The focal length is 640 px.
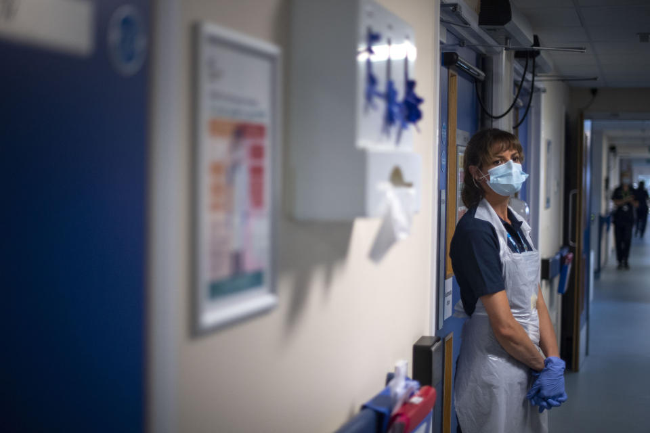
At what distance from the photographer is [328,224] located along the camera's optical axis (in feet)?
3.87

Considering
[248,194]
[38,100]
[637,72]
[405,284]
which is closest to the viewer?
[38,100]

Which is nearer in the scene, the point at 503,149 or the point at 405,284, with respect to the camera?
the point at 405,284

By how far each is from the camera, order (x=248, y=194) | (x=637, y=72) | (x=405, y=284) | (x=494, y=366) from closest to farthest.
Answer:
1. (x=248, y=194)
2. (x=405, y=284)
3. (x=494, y=366)
4. (x=637, y=72)

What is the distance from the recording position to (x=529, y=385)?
2.03 meters

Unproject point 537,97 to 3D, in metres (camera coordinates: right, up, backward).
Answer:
(1.34, 0.75, -4.03)

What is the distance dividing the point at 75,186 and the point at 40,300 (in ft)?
0.41

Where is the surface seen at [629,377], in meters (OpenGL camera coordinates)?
(2.26, -1.19, -4.76)

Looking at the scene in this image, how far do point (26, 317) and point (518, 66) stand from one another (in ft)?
10.6

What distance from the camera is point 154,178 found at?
73cm

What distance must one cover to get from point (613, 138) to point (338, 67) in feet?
40.5

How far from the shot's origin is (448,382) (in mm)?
2521

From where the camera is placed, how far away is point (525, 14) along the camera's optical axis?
3.12m

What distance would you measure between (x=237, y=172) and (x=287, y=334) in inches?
12.8

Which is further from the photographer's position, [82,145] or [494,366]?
[494,366]

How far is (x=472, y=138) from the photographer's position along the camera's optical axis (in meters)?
2.09

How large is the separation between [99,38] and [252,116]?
0.83 feet

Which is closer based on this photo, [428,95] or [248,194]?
[248,194]

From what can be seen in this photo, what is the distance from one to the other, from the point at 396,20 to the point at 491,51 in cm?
194

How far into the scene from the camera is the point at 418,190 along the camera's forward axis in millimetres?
1203

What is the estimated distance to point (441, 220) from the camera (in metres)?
2.42

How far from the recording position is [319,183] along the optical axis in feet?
3.32

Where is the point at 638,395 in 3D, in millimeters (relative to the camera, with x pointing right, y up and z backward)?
(2109, -1206, -4316)
